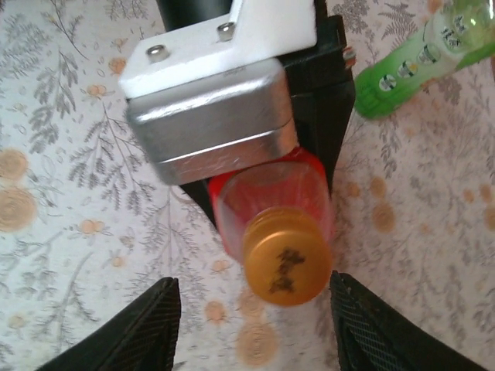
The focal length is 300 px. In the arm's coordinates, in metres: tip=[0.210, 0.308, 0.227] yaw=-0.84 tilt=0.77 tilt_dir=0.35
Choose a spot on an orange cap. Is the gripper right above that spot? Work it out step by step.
Orange cap: at (286, 267)
Where the gripper would land: (252, 288)
Offset right in the image: about 0.010 m
Offset up in the image: about 0.006 m
Image right, in the arm's axes = (cos(yaw), sin(yaw)) = (cos(-0.84), sin(-0.84)) = (0.667, -0.745)
Image up, in the arm's axes = (-sin(yaw), cos(yaw)) = (0.745, 0.667)
Move = offset right * image right + offset up * image up = 0.010 * (0.667, -0.745) + 0.006 * (0.745, 0.667) = (0.011, -0.003) m
New position = tip + move = (0.210, 0.308) + (0.011, -0.003) = (0.221, 0.305) m
Distance to move = sqrt(0.011^2 + (-0.003)^2) = 0.011 m
Lined up (within 0.02 m)? 0.011 < 0.02, so yes
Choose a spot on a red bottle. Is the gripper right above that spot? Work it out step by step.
Red bottle: at (271, 193)
Where the gripper would land: (252, 288)
Offset right in the image: about 0.016 m
Offset up in the image: about 0.036 m
Image right, in the arm's axes = (cos(yaw), sin(yaw)) = (cos(-0.84), sin(-0.84)) = (0.667, -0.745)
Image up, in the arm's axes = (-sin(yaw), cos(yaw)) = (0.745, 0.667)
Move = offset right * image right + offset up * image up = 0.016 * (0.667, -0.745) + 0.036 * (0.745, 0.667) = (0.037, 0.012) m
New position = tip + move = (0.210, 0.308) + (0.037, 0.012) = (0.247, 0.320) m
Distance to move = sqrt(0.037^2 + 0.012^2) = 0.039 m
Lined up (within 0.02 m)? 0.039 >= 0.02, so no
